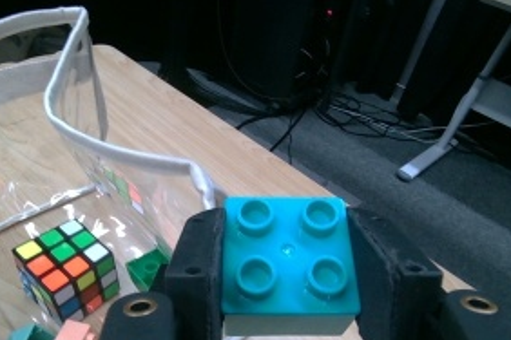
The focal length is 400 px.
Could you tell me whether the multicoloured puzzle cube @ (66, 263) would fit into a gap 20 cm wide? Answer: Yep
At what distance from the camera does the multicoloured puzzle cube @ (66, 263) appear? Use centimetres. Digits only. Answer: 30.2
